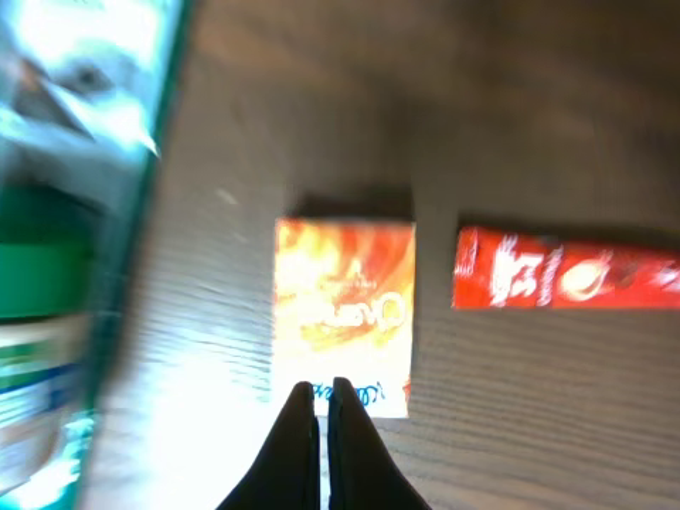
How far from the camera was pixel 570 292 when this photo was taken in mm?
190

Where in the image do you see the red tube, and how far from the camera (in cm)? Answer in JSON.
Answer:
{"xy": [605, 276], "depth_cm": 18.7}

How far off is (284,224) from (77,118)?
0.093m

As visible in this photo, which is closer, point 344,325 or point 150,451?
point 344,325

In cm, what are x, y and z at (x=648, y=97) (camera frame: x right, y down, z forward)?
(12.6, -6.5, 19.4)

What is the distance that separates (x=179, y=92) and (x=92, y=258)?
7.7cm

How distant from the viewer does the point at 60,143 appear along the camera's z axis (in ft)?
0.571

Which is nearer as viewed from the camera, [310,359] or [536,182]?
[310,359]

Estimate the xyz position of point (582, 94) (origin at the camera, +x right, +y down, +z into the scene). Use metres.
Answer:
(0.100, -0.066, 0.193)

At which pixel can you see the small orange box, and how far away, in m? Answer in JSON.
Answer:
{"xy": [346, 306], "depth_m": 0.172}

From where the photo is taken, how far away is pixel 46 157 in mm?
174

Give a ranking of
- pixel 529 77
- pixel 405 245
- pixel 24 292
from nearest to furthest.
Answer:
pixel 24 292 → pixel 405 245 → pixel 529 77

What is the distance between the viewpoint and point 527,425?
8.06 inches

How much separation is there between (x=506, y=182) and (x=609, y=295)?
0.202 ft

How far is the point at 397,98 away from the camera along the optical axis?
0.625 ft

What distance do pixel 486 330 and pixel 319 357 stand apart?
7.6 centimetres

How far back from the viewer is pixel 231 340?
0.197 metres

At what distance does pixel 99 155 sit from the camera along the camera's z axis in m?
0.178

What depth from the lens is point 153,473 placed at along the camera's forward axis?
0.201 meters
